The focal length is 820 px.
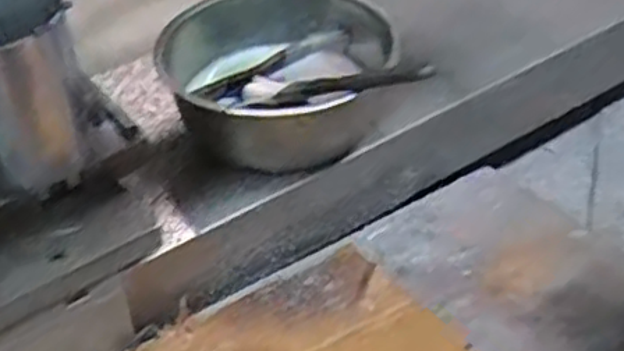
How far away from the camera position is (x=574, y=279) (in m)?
0.619

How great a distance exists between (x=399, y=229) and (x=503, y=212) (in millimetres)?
84

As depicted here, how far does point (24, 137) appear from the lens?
0.527 metres

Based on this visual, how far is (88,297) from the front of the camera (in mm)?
549

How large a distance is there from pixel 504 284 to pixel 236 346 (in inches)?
7.94

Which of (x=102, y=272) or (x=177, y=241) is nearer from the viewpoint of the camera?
(x=102, y=272)

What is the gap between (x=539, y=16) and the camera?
41.65 inches

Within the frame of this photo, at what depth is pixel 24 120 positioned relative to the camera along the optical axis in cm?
52.1

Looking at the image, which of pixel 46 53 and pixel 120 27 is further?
pixel 120 27

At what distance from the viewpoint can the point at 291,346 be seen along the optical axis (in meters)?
0.580

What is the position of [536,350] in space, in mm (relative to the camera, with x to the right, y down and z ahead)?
(153, 121, 580)

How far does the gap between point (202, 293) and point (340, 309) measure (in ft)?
0.369

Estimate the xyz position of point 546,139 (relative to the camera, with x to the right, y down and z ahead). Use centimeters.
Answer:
(23.0, -3.4, 85.6)

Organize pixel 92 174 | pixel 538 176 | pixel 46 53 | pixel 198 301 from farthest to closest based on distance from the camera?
pixel 538 176 > pixel 198 301 > pixel 92 174 > pixel 46 53

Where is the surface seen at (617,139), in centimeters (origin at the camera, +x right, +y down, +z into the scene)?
(29.8, -3.3, 85.8)

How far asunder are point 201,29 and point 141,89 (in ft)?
0.315

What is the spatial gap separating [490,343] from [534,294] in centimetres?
5.5

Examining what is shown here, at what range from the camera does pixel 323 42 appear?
0.727 m

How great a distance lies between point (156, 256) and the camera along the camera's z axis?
1.933 feet

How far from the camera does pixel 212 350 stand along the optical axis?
58.1cm

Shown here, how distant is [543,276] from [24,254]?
37.2cm

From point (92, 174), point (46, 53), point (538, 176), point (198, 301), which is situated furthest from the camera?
point (538, 176)

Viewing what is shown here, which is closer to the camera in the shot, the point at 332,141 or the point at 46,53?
the point at 46,53
